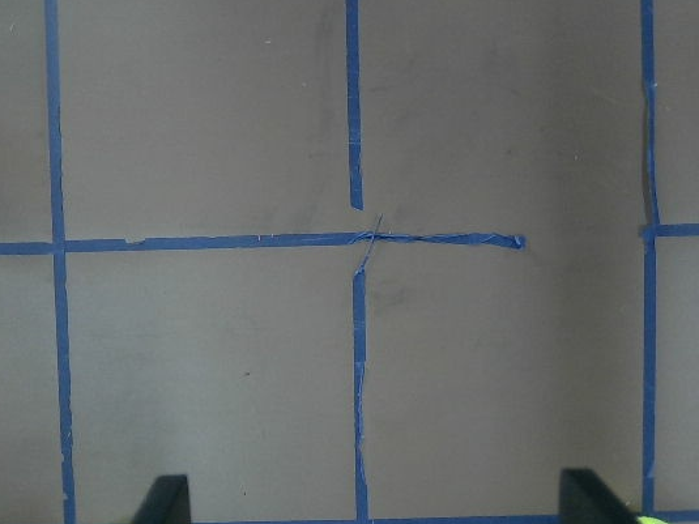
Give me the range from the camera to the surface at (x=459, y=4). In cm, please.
Around 48.8 cm.

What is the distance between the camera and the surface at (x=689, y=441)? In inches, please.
Maybe 20.0 in.

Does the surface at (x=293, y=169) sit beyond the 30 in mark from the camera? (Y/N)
N.

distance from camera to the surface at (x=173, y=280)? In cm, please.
Depth: 48.8 cm.

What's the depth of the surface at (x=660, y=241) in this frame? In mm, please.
It's roughly 500 mm from the lens.

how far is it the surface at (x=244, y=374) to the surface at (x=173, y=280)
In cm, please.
Roughly 9.7 cm in a straight line.

